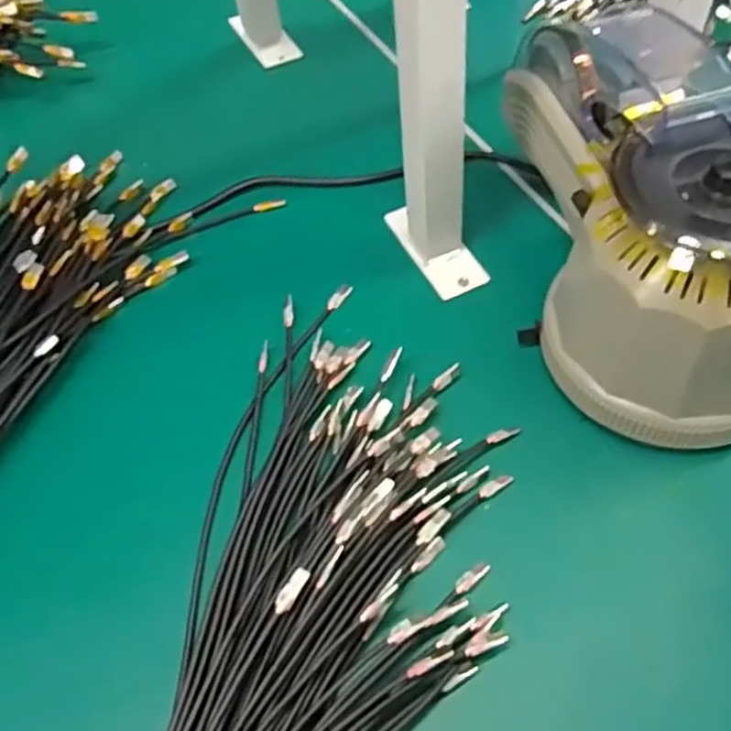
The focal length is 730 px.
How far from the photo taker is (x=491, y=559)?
42.0 cm

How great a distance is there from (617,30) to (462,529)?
1.132 feet

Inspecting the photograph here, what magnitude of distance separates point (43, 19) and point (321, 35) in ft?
0.873

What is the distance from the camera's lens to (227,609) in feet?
1.265

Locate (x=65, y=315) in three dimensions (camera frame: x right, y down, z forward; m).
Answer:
(-0.204, -0.034, 0.523)

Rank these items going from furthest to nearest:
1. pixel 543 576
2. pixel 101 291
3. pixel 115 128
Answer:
pixel 115 128 → pixel 101 291 → pixel 543 576

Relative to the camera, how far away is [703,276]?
1.149 feet

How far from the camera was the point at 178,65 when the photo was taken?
73.9 cm

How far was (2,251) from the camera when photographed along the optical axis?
55.4 cm

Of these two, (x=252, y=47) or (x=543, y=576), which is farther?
(x=252, y=47)

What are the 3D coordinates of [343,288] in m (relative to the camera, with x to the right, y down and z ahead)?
(-0.015, -0.056, 0.531)

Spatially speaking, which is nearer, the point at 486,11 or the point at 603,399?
the point at 603,399

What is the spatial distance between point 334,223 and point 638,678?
0.395 metres

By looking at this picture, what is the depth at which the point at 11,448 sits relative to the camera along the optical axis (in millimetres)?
495

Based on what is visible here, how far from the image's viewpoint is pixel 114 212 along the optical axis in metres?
0.588

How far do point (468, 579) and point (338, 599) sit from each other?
71mm

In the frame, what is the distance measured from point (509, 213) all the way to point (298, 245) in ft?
0.553

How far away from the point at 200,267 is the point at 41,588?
248 mm

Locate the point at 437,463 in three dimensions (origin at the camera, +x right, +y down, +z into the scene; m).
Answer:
(0.043, 0.057, 0.423)

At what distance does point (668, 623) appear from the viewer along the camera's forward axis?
399mm

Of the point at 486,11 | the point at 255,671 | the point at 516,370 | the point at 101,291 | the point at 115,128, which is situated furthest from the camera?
the point at 486,11

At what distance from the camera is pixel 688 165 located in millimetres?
374

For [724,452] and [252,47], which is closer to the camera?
[724,452]
